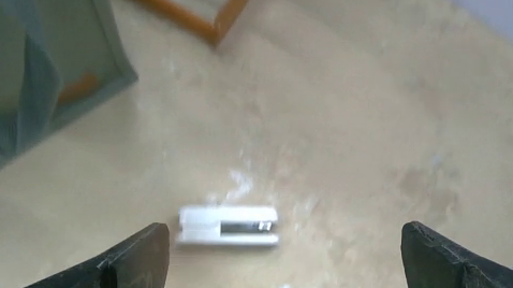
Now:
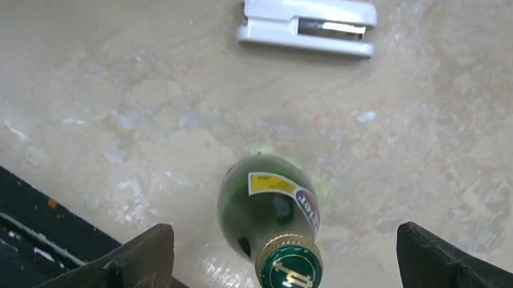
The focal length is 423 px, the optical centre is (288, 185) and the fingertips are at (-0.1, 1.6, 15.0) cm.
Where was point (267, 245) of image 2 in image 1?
out of view
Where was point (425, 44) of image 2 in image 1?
[318, 230]
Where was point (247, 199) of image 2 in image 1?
out of view
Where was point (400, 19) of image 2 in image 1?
[296, 215]
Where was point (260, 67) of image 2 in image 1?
[194, 262]
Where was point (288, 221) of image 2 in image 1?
out of view
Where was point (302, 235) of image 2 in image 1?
out of view
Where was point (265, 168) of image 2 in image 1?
out of view
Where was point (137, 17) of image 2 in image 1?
[96, 234]
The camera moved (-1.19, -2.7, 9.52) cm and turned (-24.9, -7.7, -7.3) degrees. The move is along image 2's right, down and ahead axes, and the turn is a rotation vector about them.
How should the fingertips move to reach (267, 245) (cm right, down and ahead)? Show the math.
In image 1: out of view, so can't triangulate
Depth ≈ 17.8 cm
Right of the camera = (x - centre x) × depth / focal length = (267 - 288) × 17.8 / 423 = -0.9 cm
Down from the camera = (y - centre y) × depth / focal length = (245 - 185) × 17.8 / 423 = 2.5 cm
From the fingertips = (right, down, depth) - fingertips = (-0.9, 2.5, 17.8) - (-0.1, 1.6, 15.0) = (-0.8, 0.9, 2.8) cm
Is that point where the fingertips would close? no
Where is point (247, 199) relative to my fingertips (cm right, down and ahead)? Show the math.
In image 1: out of view, so can't triangulate
Depth ≈ 23.6 cm
Right of the camera = (x - centre x) × depth / focal length = (247 - 288) × 23.6 / 423 = -2.3 cm
Down from the camera = (y - centre y) × depth / focal length = (199 - 185) × 23.6 / 423 = 0.8 cm
From the fingertips = (right, down, depth) - fingertips = (-2.3, 0.8, 23.6) - (-0.1, 1.6, 15.0) = (-2.2, -0.8, 8.6) cm
Is that point where the fingertips would close? no
